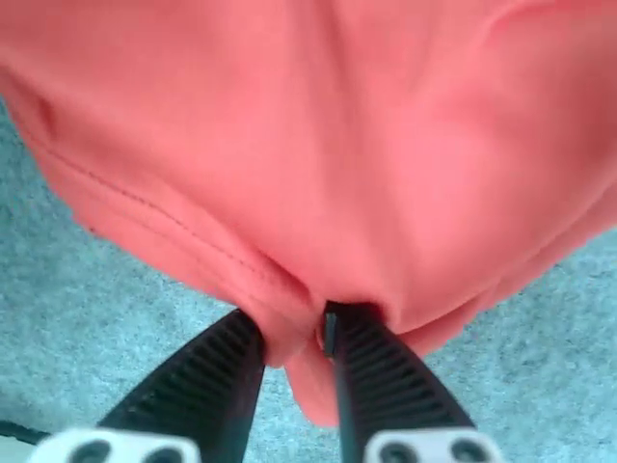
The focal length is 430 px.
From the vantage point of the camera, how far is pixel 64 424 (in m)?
0.222

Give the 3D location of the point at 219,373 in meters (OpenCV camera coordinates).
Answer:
(-0.022, 0.031, 0.096)

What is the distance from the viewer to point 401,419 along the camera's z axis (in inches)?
3.29

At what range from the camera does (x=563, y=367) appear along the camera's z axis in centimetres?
18.4

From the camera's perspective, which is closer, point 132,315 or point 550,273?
point 550,273

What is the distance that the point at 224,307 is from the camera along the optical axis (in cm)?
18.0

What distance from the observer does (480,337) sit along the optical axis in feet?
0.588

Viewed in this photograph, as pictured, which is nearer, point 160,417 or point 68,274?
point 160,417

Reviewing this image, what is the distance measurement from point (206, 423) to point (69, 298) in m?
0.129

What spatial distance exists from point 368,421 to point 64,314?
6.14 inches

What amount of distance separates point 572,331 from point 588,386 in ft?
0.111

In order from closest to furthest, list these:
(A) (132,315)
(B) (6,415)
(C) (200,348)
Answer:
(C) (200,348), (A) (132,315), (B) (6,415)

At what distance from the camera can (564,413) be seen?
197 mm

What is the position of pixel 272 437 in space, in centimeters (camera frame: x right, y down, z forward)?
(-2.3, 10.2, 21.7)

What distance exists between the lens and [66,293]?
181mm

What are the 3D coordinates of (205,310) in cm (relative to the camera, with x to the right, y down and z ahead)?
(-4.7, 3.3, 18.1)

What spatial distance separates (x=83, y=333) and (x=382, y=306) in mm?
136

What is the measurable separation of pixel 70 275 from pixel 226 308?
0.207 ft

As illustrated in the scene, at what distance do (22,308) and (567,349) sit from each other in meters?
0.229

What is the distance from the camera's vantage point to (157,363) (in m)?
0.197

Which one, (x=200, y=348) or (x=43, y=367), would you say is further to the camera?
(x=43, y=367)

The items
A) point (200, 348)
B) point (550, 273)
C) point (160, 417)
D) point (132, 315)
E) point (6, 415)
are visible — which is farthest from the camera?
point (6, 415)

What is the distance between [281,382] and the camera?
0.653 ft
